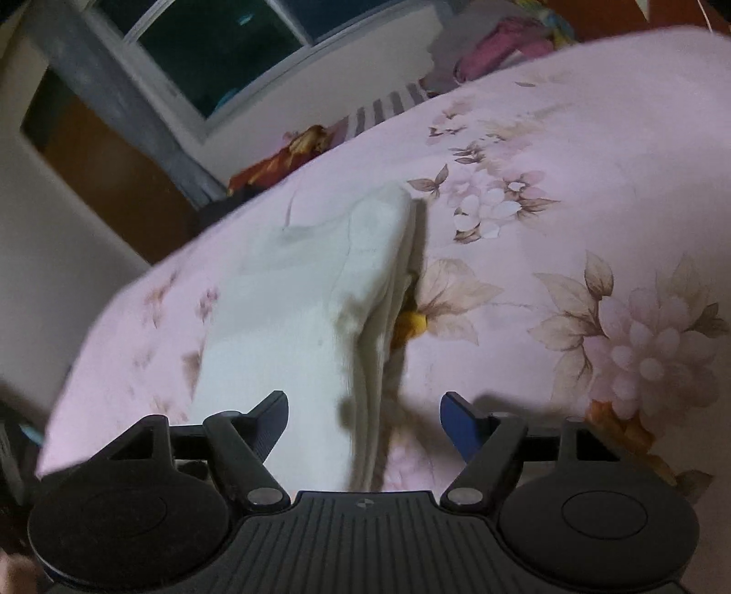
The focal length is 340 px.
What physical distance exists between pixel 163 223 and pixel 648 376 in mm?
2651

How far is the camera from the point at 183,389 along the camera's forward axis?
1.070ft

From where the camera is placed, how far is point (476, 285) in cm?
21.2

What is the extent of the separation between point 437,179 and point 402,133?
0.507ft

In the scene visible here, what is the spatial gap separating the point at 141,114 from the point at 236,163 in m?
0.72

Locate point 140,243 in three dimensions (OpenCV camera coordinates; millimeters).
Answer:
(-1796, -577, 2235)

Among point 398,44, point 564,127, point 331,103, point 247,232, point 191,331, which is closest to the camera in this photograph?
point 564,127

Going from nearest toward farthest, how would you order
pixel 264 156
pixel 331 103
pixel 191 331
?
pixel 191 331, pixel 331 103, pixel 264 156

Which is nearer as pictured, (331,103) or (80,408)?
(80,408)

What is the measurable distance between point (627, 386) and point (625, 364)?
0.01 meters

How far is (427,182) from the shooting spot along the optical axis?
31.3 cm

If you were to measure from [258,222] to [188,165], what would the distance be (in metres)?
1.76

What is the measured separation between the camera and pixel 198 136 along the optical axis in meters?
1.70

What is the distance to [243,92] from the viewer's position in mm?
1551

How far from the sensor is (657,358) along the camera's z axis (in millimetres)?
121

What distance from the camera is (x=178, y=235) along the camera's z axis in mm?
2185

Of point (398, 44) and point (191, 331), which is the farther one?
point (398, 44)

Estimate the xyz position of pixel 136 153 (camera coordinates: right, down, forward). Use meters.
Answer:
(-1.498, -1.062, 1.667)

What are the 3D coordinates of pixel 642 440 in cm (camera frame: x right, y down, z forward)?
(12.3, 5.6, 10.7)

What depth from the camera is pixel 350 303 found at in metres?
0.17

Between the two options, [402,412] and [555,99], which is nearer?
[402,412]

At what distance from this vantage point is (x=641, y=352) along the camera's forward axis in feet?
0.42

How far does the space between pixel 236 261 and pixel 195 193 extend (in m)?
1.78
